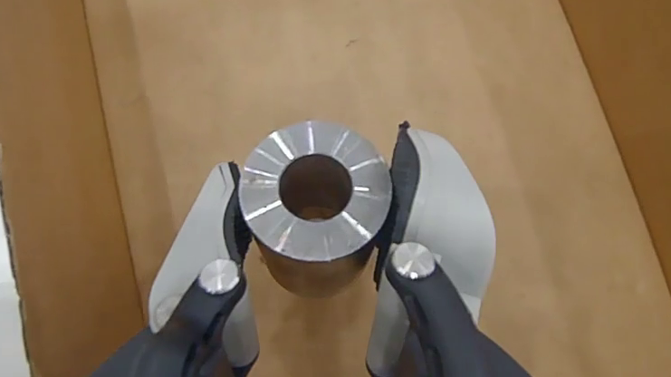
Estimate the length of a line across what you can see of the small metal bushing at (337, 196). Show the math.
True span ≈ 3.7 cm
Opposite edges: (253, 236), (388, 173)
Apparent span = √((388 - 253)² + (236 - 173)²) = 149 px
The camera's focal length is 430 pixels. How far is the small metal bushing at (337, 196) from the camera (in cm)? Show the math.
Distance from the camera = focal length · true span / apparent span = 430 · 3.7 / 149 = 10.7 cm
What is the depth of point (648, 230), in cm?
16.3
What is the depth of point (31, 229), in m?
0.118
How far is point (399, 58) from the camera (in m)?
0.180
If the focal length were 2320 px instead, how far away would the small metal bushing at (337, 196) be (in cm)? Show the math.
Distance from the camera = focal length · true span / apparent span = 2320 · 3.7 / 149 = 57.6 cm
